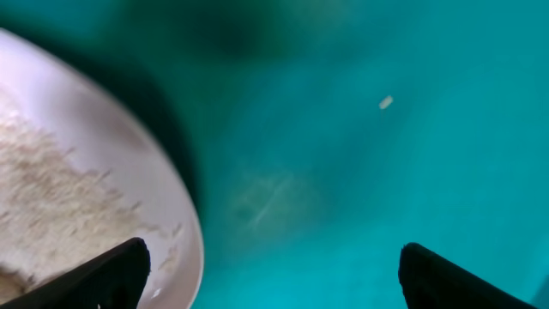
Input: What side-to-side motion aligns the claw with the round white plate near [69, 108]?
Output: That's 3 inches left.
